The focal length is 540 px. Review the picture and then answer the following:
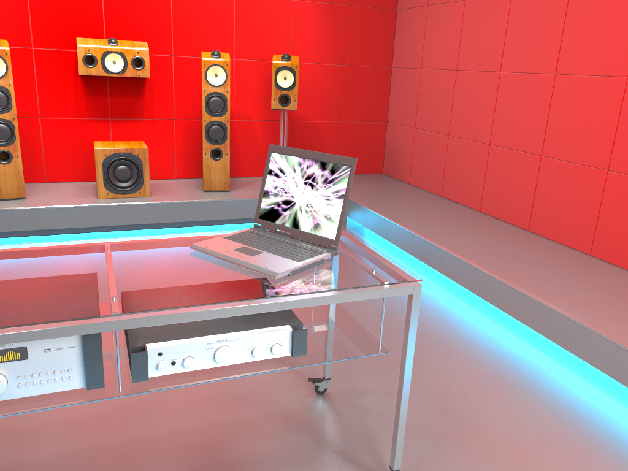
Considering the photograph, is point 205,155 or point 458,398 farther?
point 205,155

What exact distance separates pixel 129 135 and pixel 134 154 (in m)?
0.62

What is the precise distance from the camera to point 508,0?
364 centimetres

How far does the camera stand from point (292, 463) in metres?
1.75

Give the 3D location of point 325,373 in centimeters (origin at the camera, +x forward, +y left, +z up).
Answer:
(209, -5, -53)

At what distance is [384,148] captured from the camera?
5.29m

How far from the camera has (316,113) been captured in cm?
493

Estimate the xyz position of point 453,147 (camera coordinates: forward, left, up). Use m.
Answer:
(4.29, -1.10, 0.69)

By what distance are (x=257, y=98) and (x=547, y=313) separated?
3.12 metres

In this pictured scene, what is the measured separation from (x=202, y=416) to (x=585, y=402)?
4.92 feet

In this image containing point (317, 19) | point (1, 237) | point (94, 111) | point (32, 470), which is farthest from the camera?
point (317, 19)

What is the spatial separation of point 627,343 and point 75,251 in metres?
2.02

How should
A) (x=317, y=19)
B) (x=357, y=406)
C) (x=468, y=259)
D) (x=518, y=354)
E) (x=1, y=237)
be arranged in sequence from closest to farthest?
1. (x=357, y=406)
2. (x=518, y=354)
3. (x=468, y=259)
4. (x=1, y=237)
5. (x=317, y=19)

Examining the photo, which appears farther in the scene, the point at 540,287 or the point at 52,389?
the point at 540,287

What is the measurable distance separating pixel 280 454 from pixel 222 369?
1.89 ft

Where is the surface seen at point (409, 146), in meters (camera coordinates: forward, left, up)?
(4.89, -0.86, 0.80)

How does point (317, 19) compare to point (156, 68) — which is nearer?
point (156, 68)

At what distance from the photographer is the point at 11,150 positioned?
363 cm

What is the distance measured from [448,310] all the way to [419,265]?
2.26 ft

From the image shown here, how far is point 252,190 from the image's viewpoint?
4.37 meters

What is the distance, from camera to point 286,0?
14.9 feet

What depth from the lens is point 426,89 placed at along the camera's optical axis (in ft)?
15.0

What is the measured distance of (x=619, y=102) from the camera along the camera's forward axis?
293cm
